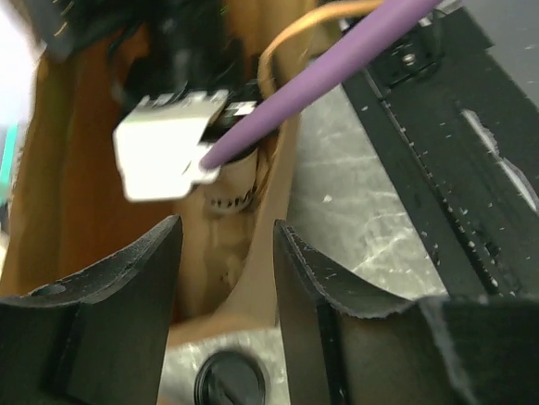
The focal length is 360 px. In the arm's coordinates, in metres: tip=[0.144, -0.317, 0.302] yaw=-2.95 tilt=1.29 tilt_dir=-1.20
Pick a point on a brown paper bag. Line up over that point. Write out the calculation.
Brown paper bag: at (72, 217)
Where the gripper would land: (381, 285)
Error right in the picture ≈ -0.110 m
Error up in the picture ≈ 0.018 m
Picture right, in the arm's axes = (cos(yaw), sin(yaw)) = (cos(-2.95), sin(-2.95)) = (-0.982, -0.190)
Picture up, in the arm's axes = (-sin(yaw), cos(yaw)) = (0.190, -0.982)
Move = error right * picture right + error up * picture up = -0.110 * (-0.982, -0.190) + 0.018 * (0.190, -0.982) = (0.111, 0.003) m
New position = tip + move = (0.144, -0.317) + (0.111, 0.003) = (0.255, -0.314) m
Length of the move = sqrt(0.111^2 + 0.003^2) = 0.111 m
Lined up before the move (within 0.02 m)? 0.111 >= 0.02, so no
